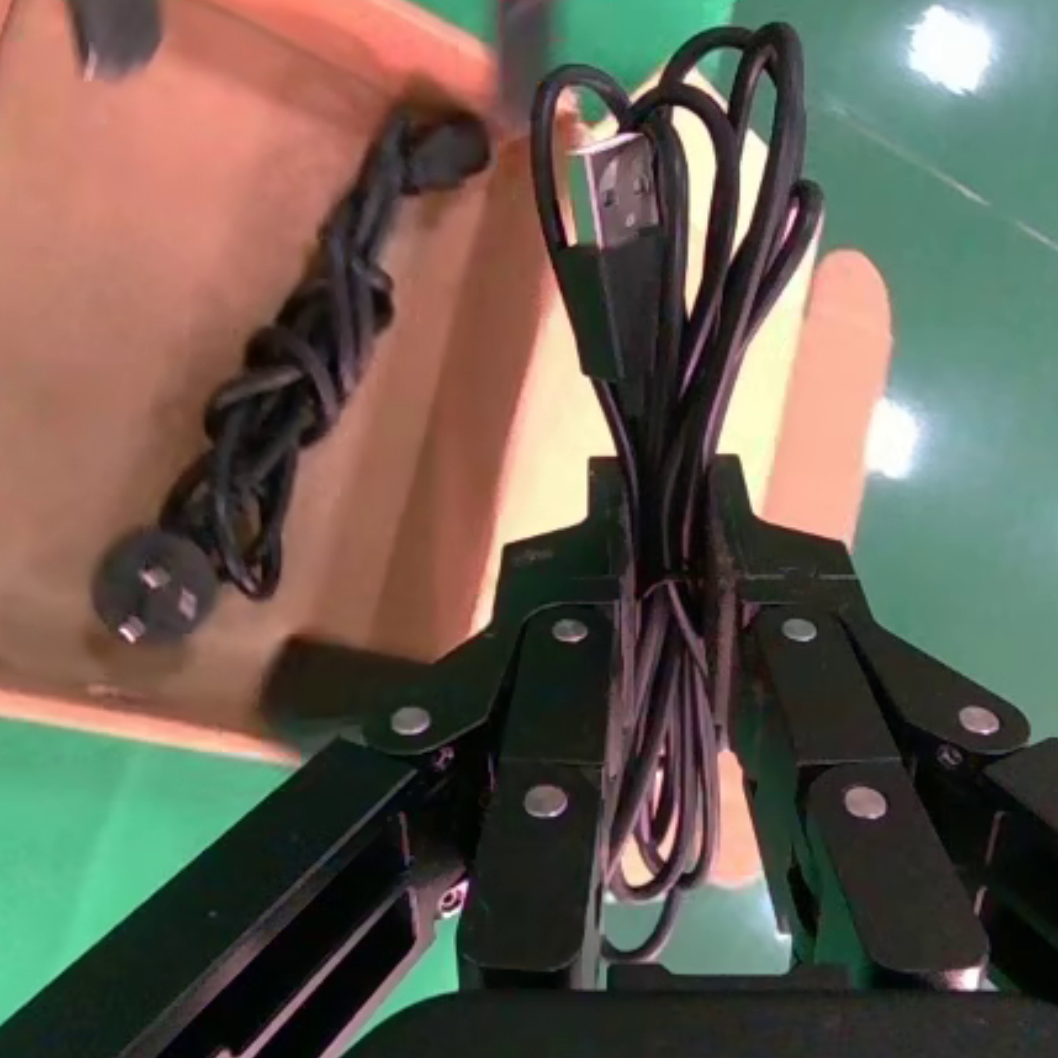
The plug at (156, 585): how wide?

3.6 centimetres wide.

how far away is the plug at (156, 585) from the box at (114, 205)

Somewhere around 11.9 centimetres.

Depth estimate for the plug at (156, 585), please.

33.1 centimetres or so.

